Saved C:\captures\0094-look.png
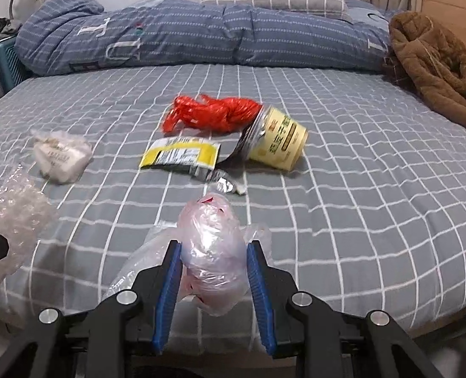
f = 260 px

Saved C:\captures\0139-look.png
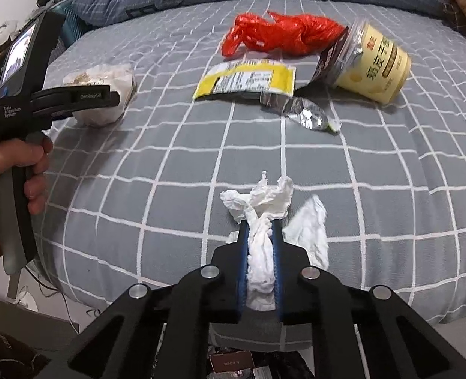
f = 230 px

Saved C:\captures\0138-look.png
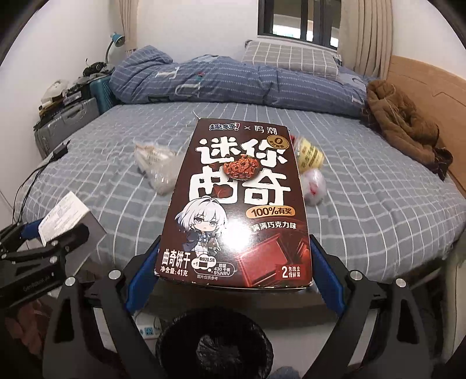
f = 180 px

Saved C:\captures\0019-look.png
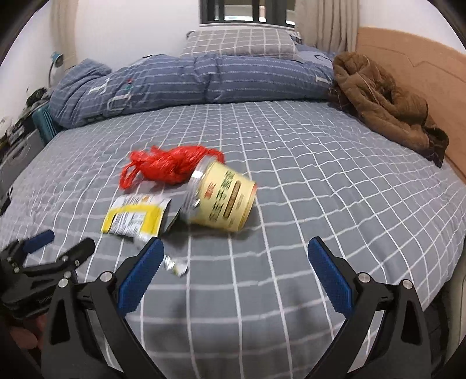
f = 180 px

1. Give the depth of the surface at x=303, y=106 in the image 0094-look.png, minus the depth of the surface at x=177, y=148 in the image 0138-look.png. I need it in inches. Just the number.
3.9
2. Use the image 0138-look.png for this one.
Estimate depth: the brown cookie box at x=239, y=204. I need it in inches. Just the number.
4.5
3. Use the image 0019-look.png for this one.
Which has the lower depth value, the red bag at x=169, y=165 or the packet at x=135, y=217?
packet
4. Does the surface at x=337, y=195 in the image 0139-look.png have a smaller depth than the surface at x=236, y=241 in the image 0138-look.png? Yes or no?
no
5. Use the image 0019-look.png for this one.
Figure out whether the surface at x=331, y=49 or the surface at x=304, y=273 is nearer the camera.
surface at x=304, y=273
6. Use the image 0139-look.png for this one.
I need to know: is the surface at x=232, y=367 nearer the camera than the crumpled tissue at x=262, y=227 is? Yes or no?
no
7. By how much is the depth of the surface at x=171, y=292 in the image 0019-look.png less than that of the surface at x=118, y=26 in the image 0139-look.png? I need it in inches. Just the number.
20.6
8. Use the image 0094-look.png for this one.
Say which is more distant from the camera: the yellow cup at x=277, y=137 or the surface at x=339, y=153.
surface at x=339, y=153
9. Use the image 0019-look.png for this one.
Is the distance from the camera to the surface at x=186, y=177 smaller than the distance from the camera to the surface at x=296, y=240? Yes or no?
no
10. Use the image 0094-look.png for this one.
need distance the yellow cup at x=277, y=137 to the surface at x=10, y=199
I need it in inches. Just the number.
11.7
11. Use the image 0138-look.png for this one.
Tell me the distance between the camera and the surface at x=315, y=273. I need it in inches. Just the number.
3.4
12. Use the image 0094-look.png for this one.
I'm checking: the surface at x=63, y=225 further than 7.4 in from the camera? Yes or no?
yes
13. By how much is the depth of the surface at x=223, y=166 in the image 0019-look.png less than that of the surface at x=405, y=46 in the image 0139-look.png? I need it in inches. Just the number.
2.8
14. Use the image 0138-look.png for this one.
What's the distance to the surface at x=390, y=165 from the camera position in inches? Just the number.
17.2
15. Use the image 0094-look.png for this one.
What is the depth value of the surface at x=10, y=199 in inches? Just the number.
6.2
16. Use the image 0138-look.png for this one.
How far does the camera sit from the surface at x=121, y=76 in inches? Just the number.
31.0
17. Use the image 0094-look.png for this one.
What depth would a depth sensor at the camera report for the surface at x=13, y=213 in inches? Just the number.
6.2
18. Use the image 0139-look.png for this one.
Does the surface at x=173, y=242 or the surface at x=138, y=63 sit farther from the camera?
surface at x=138, y=63
